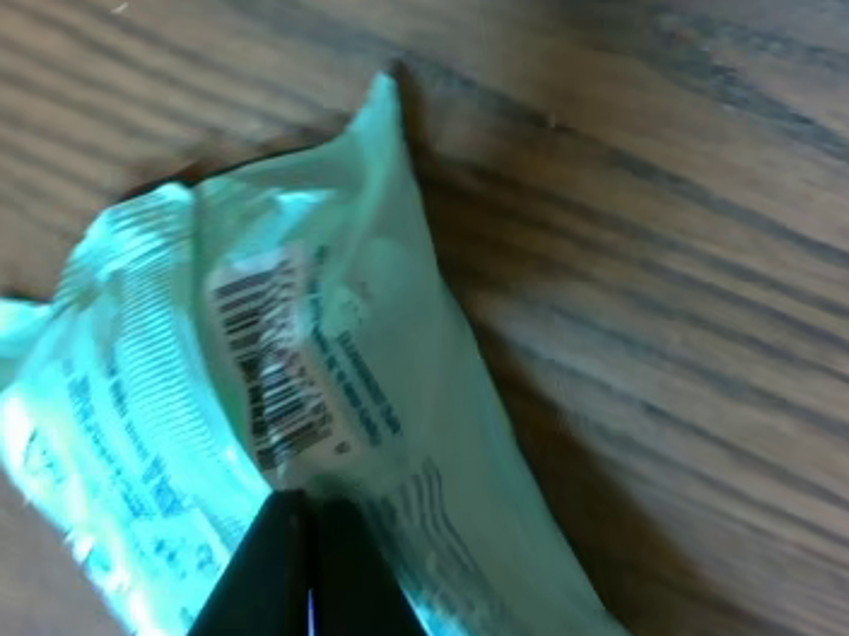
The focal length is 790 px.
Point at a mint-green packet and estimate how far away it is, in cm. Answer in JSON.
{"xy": [244, 360], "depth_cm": 9.2}
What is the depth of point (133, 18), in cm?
10.5
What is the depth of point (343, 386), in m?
0.090
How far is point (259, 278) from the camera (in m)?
0.094
